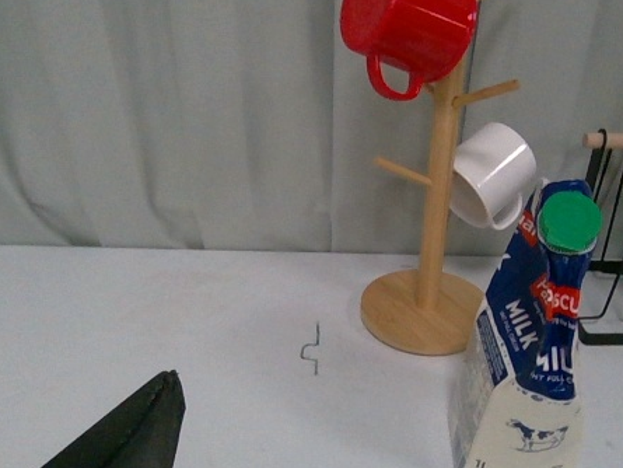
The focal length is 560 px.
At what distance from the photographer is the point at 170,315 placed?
542 millimetres

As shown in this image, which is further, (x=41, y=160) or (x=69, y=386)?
(x=41, y=160)

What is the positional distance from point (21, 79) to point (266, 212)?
25.8 centimetres

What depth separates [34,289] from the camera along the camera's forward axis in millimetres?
585

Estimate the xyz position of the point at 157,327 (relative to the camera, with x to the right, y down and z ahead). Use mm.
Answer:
(-143, 87, 527)

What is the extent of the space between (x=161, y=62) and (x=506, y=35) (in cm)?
30.4

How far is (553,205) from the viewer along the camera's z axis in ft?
0.919

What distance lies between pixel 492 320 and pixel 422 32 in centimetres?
19.2

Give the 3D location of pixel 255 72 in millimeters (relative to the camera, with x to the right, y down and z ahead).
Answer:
(-49, -145, 513)

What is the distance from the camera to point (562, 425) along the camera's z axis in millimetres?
301

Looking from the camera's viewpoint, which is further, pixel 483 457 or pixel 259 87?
pixel 259 87

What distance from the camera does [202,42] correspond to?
49.7 centimetres

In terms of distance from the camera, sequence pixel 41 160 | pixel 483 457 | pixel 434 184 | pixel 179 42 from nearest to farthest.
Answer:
pixel 483 457 → pixel 434 184 → pixel 179 42 → pixel 41 160

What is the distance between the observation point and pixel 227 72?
51.0 cm

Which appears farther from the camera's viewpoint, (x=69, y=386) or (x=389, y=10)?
(x=69, y=386)

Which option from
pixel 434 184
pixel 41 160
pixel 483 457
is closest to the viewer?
pixel 483 457

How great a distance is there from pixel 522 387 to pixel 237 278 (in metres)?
0.357

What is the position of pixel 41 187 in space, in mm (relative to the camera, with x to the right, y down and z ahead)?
(-283, -49, 609)

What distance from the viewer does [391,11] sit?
1.157 feet

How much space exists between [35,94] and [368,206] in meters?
0.336

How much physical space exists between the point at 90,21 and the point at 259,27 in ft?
0.469

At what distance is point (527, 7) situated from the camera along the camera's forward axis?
45.9 cm

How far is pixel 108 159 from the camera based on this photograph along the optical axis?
570mm
